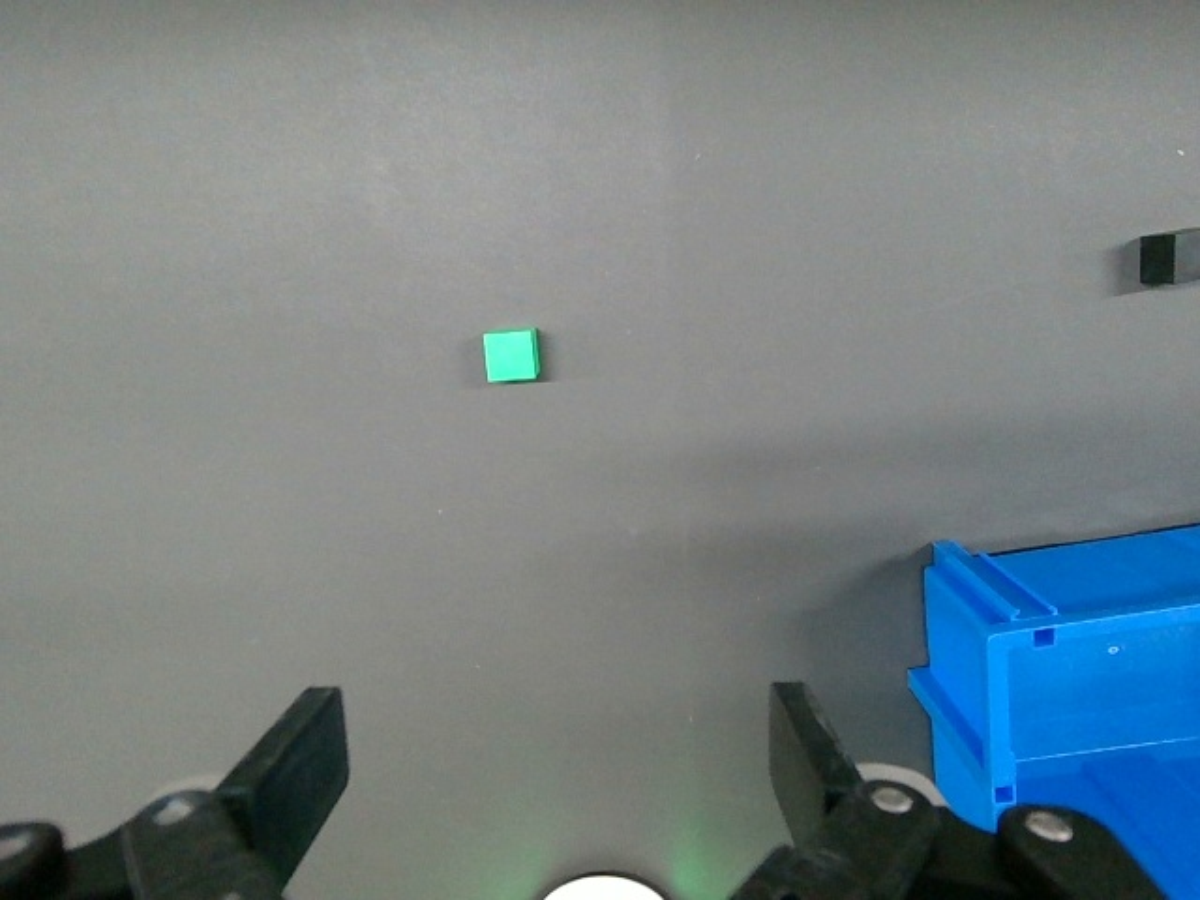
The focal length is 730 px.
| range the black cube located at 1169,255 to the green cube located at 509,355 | 49.0 cm. |
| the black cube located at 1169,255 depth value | 52.9 cm. |
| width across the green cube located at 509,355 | 4.1 cm. |
